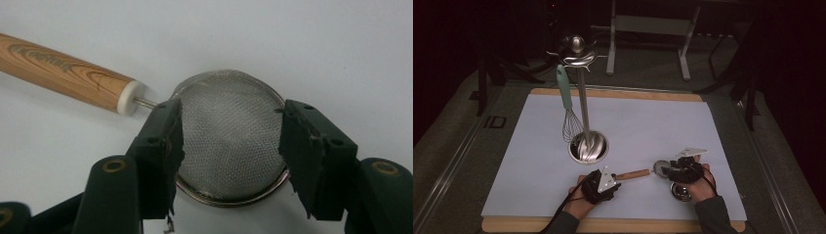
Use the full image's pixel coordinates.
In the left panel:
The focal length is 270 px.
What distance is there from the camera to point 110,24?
0.169m

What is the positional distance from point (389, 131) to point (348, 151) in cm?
8.1

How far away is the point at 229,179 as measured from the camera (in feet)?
0.369

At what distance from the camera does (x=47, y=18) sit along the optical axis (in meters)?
0.175

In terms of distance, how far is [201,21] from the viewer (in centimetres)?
16.5

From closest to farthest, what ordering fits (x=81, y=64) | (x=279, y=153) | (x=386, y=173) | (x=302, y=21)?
(x=386, y=173), (x=279, y=153), (x=81, y=64), (x=302, y=21)

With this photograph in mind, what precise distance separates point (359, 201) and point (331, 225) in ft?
0.197

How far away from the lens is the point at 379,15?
15.7 cm

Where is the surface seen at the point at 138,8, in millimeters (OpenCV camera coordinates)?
(-44, -72, 173)

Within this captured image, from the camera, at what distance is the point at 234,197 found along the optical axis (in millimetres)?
110

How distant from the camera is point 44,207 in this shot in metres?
0.130

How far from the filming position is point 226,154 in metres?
0.117

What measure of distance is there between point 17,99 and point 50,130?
0.102 feet

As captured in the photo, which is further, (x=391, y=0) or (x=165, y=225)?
(x=391, y=0)

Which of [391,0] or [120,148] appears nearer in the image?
[120,148]

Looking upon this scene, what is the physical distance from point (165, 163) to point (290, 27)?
123 mm

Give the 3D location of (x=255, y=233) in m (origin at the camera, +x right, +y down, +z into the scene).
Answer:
(0.022, 0.052, 0.120)
